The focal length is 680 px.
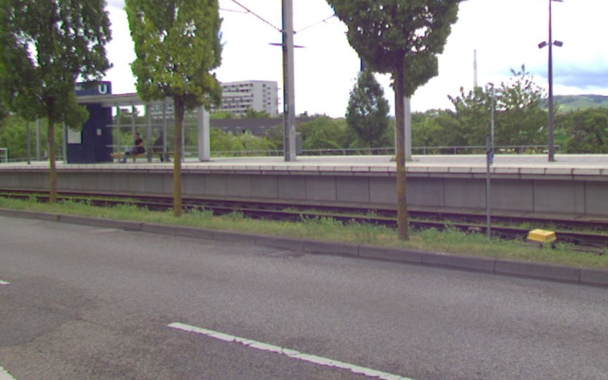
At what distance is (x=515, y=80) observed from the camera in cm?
3067

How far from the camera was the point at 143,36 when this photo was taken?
14.0 m

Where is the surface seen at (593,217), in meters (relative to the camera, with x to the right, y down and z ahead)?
(6.03, 0.57, 13.85)

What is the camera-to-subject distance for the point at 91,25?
59.5 ft

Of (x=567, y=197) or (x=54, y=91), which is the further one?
(x=54, y=91)

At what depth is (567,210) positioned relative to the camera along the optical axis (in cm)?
1446

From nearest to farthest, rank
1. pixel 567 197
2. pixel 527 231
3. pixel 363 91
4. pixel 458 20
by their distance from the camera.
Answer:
pixel 458 20 < pixel 527 231 < pixel 567 197 < pixel 363 91

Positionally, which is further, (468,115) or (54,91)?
(468,115)

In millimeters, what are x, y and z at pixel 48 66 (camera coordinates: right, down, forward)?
(-6293, -3001, 17554)

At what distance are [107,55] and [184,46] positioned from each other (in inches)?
224

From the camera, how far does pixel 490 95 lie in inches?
1225

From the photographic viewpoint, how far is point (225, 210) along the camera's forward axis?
59.2 ft

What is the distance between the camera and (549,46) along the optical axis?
55.0 ft

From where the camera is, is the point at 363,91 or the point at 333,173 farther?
the point at 363,91

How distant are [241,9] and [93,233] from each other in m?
11.5

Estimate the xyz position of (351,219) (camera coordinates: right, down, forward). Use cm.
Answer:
(107, 63, 1504)

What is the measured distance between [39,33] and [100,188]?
11.7m

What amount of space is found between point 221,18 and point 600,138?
32.2 meters

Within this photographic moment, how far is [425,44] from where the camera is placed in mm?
9890

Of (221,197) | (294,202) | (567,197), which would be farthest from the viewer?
(221,197)

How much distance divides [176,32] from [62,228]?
4.30m

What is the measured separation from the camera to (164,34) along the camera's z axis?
46.8ft

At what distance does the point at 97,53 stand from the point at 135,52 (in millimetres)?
4778
